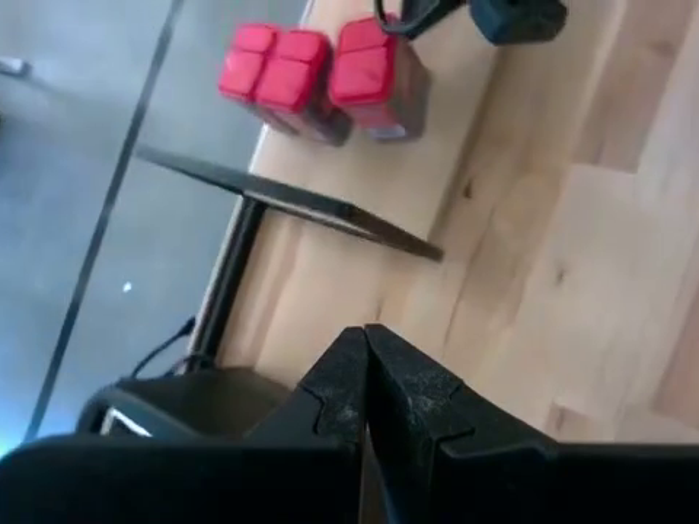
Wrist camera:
(1) depth of pixel x=459, y=390
(Unit: meters)
Solution: 0.073 metres
(2) I'd like the distance from the camera to pixel x=452, y=335. (Unit: meters)
Solution: 0.401 metres
(3) What's the length of the vector from pixel x=683, y=171 to pixel x=370, y=258 (meters)?
Solution: 0.245 metres
(4) What's the camera's distance to pixel x=683, y=171 (meters)?
Solution: 0.348 metres
(5) What's the distance from my viewpoint to pixel x=166, y=344 (meters)?
Solution: 1.692 metres
